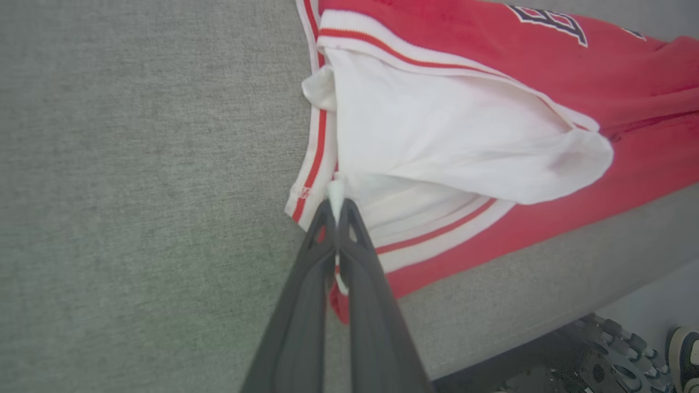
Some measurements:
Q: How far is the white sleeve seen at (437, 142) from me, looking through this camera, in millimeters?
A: 133
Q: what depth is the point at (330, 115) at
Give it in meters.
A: 0.140
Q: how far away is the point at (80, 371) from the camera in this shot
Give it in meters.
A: 0.103
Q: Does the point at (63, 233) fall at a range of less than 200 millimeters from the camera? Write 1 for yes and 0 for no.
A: 1
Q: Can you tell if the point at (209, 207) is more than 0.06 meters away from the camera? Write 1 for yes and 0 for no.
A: 1
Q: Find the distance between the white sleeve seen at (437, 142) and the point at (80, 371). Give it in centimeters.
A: 18.7
